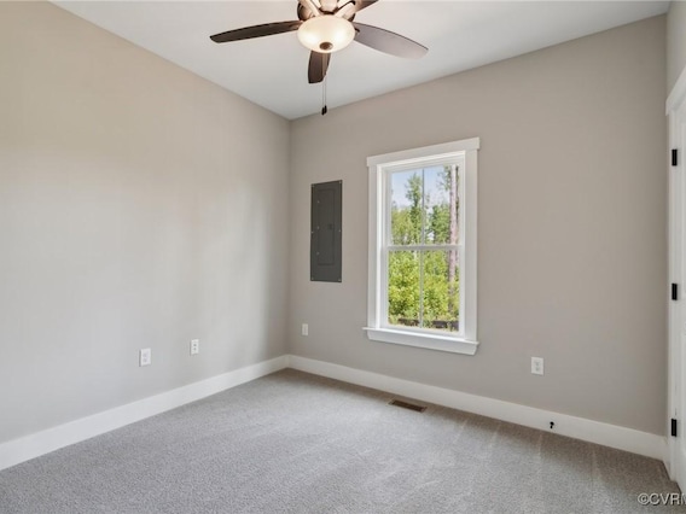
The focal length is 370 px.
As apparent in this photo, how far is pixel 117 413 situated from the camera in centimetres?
257

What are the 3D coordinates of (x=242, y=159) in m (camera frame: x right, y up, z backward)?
(-0.97, 0.94, -3.55)

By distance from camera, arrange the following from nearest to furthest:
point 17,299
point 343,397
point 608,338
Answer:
point 17,299 → point 608,338 → point 343,397

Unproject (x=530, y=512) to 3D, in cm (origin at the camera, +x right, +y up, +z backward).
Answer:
(90, -122, -183)

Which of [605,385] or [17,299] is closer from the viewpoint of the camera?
[17,299]

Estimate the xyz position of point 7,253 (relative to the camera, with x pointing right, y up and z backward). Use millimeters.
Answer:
(-1898, 17, -2031)

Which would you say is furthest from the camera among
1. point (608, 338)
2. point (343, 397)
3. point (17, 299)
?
point (343, 397)

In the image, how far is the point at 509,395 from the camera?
9.33ft

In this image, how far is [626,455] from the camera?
238cm

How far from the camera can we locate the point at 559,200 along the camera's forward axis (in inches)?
105

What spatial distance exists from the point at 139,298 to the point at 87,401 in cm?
74

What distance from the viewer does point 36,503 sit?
175 centimetres

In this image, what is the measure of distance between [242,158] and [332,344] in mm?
2034

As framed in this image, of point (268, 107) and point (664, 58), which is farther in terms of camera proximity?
point (268, 107)

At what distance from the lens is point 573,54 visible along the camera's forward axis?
2621mm

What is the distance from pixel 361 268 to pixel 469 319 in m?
1.08

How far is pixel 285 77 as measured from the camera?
3.15m

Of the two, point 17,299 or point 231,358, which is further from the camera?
point 231,358

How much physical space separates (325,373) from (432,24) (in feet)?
10.2

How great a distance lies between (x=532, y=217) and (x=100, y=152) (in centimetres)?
306

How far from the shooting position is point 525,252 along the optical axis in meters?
2.79

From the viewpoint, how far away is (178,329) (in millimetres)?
2981

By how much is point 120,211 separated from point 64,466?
160cm
